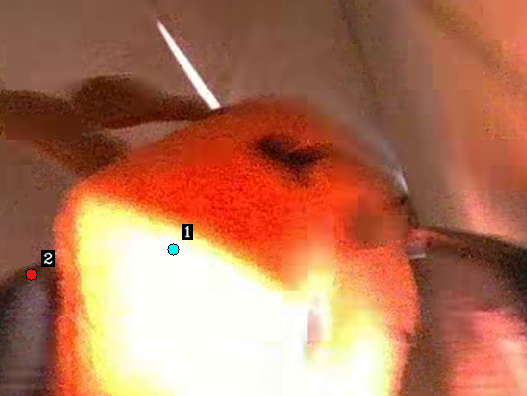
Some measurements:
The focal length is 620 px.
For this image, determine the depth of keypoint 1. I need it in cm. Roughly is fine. 8
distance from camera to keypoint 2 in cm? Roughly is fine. 9
